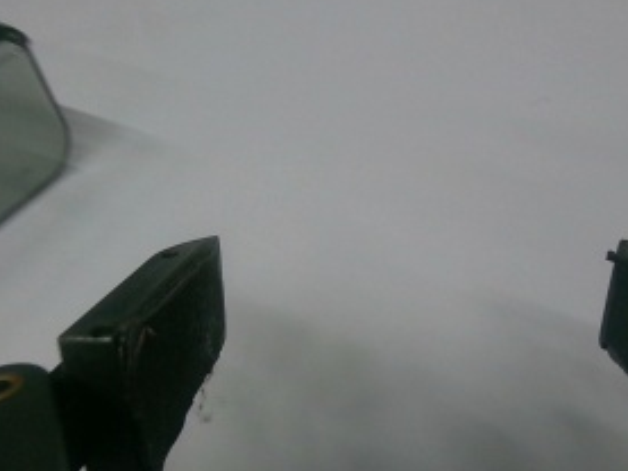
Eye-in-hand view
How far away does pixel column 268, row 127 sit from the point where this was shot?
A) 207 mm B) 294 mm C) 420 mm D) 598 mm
A
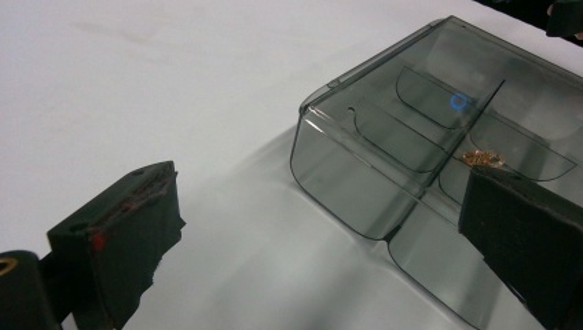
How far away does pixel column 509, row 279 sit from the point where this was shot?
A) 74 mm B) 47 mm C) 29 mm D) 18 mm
A
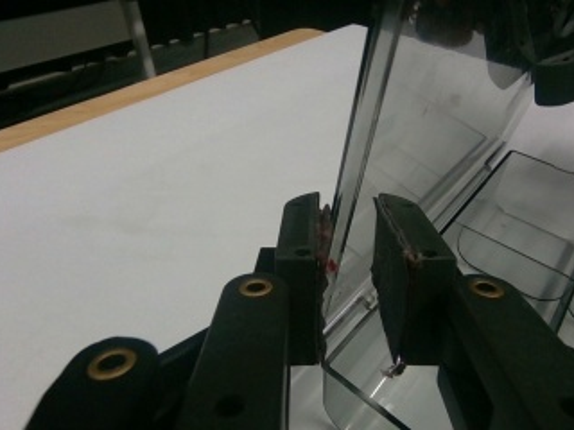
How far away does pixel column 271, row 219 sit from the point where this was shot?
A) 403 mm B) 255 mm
B
